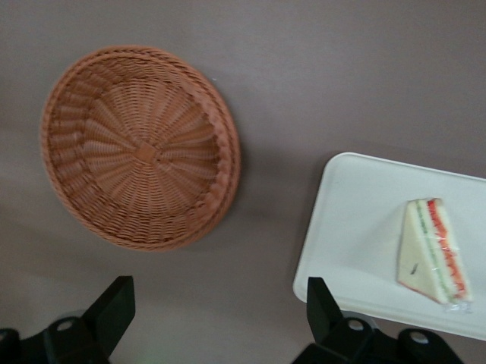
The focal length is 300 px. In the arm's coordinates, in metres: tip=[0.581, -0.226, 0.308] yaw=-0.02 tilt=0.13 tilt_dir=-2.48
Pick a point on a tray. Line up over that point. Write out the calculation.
Tray: at (357, 219)
Where the gripper would land: (255, 171)
Gap right in the image ~ 0.160 m
Gap up in the image ~ -0.075 m
Image right, in the arm's axes = (cos(yaw), sin(yaw)) = (cos(-0.02), sin(-0.02)) = (1.000, -0.020)
Image up, in the arm's axes = (-sin(yaw), cos(yaw)) = (0.020, 1.000)
Move = gap right * image right + gap up * image up = 0.160 * (1.000, -0.020) + (-0.075) * (0.020, 1.000) = (0.159, -0.078) m
Target = tip + move = (0.581, -0.226) + (0.159, -0.078) = (0.740, -0.304) m
Length of the move = sqrt(0.159**2 + (-0.078)**2) = 0.177 m
Lined up before the move (within 0.02 m)? 0.177 >= 0.02, so no
